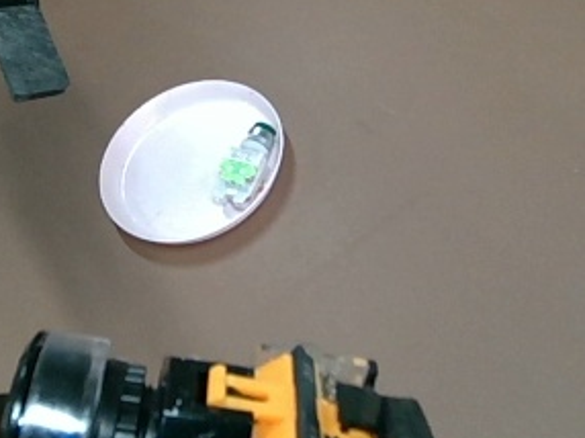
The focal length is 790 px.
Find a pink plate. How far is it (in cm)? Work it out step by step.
Location: (146, 183)
Opposite edges: (105, 206), (279, 119)
Size in pixels = √((279 − 105)² + (206 − 119)²) = 195 px
True size ≈ 18.0 cm
Depth = focal length × true size / size in pixels = 790 × 18.0 / 195 = 72.9 cm
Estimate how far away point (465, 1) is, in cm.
78.4
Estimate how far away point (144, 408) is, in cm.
14.4
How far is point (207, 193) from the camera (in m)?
0.718
